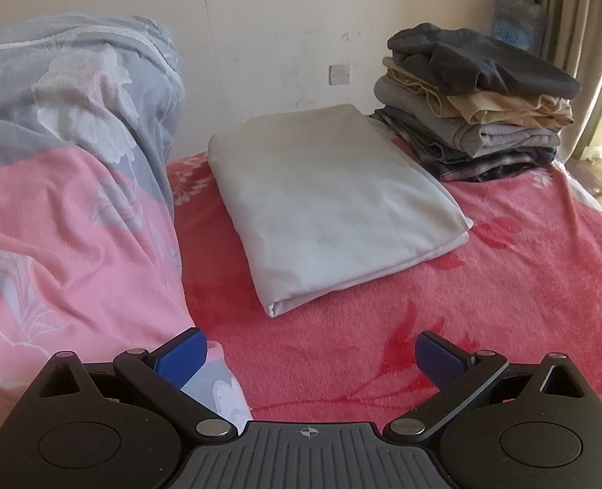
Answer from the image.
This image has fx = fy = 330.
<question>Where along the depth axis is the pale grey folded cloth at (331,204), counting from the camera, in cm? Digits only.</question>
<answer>36.0</answer>
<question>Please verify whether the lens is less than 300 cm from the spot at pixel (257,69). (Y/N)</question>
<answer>Y</answer>
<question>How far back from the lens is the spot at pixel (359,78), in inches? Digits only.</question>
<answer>45.7</answer>
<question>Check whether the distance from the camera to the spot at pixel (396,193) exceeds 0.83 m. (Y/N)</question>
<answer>N</answer>
